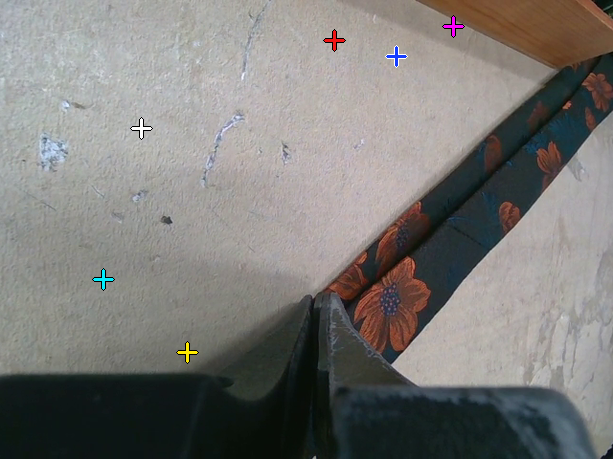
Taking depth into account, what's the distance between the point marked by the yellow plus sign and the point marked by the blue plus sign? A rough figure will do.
6 inches
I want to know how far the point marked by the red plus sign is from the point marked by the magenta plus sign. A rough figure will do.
4 inches
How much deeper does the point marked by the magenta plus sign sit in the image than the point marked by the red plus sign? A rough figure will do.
2 inches
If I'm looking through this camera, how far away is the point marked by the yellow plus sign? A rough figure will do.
5 inches
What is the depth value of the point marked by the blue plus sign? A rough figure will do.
7 inches
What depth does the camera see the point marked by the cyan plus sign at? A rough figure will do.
5 inches
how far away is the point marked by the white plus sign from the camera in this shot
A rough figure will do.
5 inches
